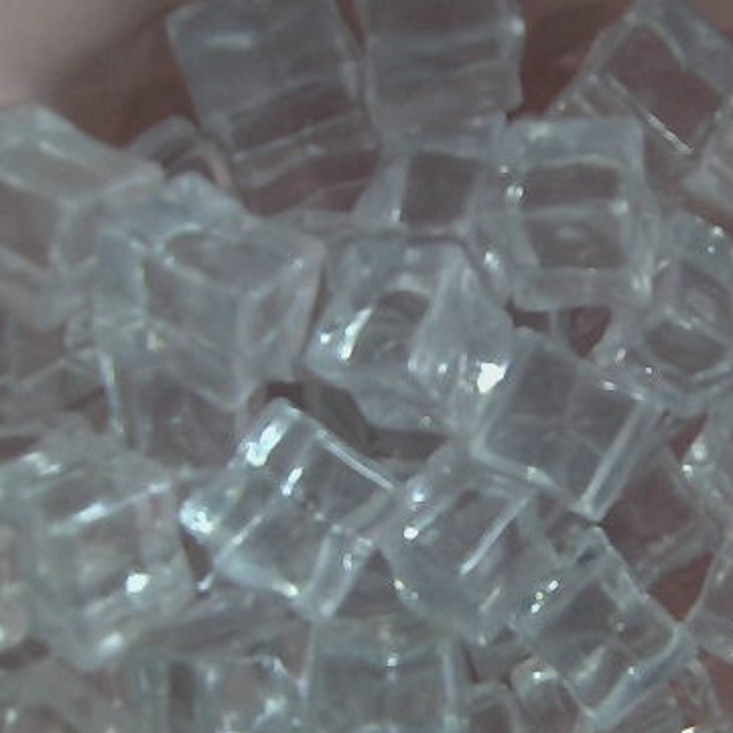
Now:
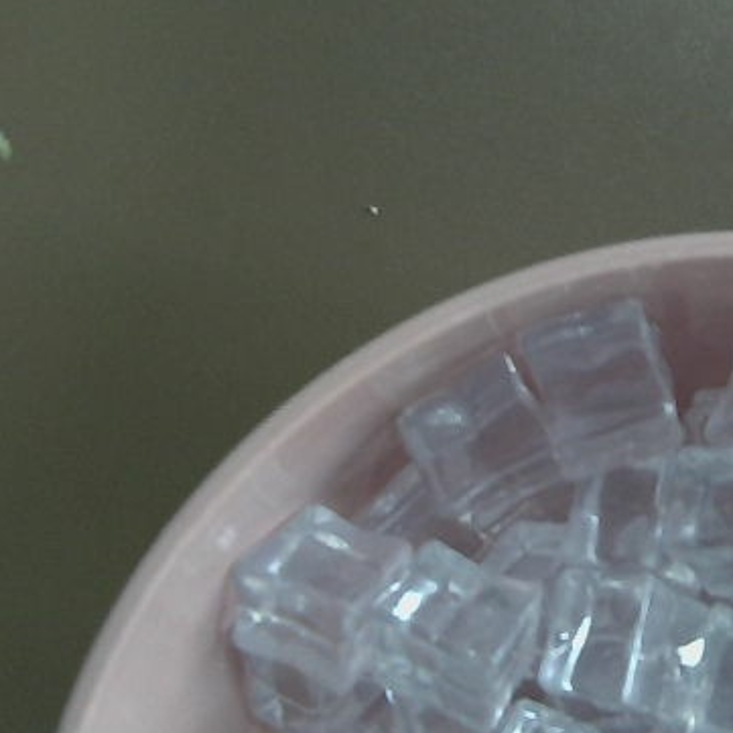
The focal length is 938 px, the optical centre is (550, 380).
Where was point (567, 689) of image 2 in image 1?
[336, 374]
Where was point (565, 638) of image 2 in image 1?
[341, 323]
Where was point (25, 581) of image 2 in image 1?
out of view
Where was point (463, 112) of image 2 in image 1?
out of view
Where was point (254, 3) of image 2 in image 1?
out of view
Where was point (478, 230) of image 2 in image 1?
out of view
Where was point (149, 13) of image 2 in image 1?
out of view
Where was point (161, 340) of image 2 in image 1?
out of view
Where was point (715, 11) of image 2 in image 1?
out of view
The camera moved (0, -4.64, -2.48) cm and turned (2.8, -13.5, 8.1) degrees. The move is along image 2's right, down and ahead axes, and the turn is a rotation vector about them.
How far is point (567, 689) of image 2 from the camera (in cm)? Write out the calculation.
In image 1: (336, 374)
Lens distortion: small
Corrected for the turn = (336, 374) rotated by (-2.8, 13.5, -8.1) degrees = (564, 434)
Parallax in y = 434 - 689 = -255 px
Pixels from centre = 434 - 380 = 54 px
Depth = (focal length * move down - pixels from centre * move ahead) / parallax = (938 * (-4.64) - 54 * (-2.48)) / (-255) = (-4352.32 - (-133.92)) / (-255) = -4218.4 / (-255) = 16.5 cm
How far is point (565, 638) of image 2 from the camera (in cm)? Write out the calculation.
In image 1: (341, 323)
Lens distortion: small
Corrected for the turn = (341, 323) rotated by (-2.8, 13.5, -8.1) degrees = (562, 384)
Parallax in y = 384 - 638 = -254 px
Pixels from centre = 384 - 380 = 4 px
Depth = (focal length * move down - pixels from centre * move ahead) / parallax = (938 * (-4.64) - 4 * (-2.48)) / (-254) = (-4352.32 - (-9.92)) / (-254) = -4342.4 / (-254) = 17.1 cm
